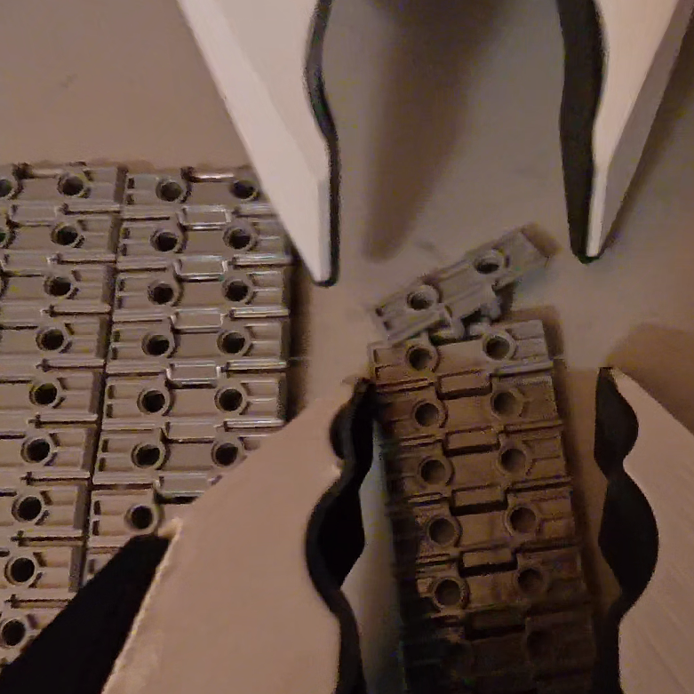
Find the depth of point x=637, y=677. (Unit: cm)

roughly 6.5 cm

Distance from point x=580, y=632 to point x=669, y=195 in cm?

roughly 10.0 cm

What depth would a depth sensor at the camera report for point x=14, y=617 in cm?

roughly 14.7 cm

Tell me how far into the scene point x=580, y=632 sits, measured from the camera. (Unit: cm)

roughly 12.3 cm

the depth at point x=554, y=634 in cm?

roughly 12.4 cm

What depth would a depth sensor at the camera report for point x=669, y=195 in cm?

roughly 15.9 cm

How far back from the lens is point x=668, y=364 in cm?

roughly 14.5 cm

